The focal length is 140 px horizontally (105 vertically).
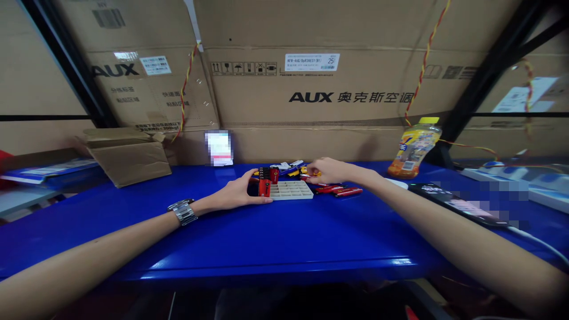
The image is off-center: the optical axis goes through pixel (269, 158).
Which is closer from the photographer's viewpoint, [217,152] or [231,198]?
[231,198]

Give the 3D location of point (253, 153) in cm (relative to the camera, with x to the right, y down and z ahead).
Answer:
(-6.2, -2.7, 53.4)

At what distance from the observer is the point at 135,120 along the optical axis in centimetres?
43.7

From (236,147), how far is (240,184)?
0.268 metres

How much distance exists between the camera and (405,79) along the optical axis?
1.320ft

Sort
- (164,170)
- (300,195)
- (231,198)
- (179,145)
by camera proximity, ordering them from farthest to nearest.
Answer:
1. (179,145)
2. (164,170)
3. (300,195)
4. (231,198)

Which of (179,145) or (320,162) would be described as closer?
(320,162)

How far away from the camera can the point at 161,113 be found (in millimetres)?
426

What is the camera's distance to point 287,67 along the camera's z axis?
379 mm

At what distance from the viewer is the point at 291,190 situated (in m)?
0.326

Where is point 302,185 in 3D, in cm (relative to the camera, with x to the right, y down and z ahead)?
(8.5, 9.0, 34.9)

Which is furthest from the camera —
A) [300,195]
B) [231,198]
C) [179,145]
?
[179,145]

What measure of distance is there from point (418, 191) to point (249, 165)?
0.483 meters

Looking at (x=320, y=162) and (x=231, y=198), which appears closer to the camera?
(x=231, y=198)

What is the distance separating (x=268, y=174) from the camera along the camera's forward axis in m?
0.294

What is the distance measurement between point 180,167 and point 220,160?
0.144m

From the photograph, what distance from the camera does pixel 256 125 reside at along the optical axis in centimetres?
47.4

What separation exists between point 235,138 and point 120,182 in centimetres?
34.9

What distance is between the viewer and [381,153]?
1.776 ft

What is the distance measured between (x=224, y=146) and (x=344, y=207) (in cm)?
44.8

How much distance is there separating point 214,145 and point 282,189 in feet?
1.128

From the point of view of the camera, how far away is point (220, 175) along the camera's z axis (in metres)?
0.498

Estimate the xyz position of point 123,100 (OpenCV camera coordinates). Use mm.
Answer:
(-428, -227, 405)
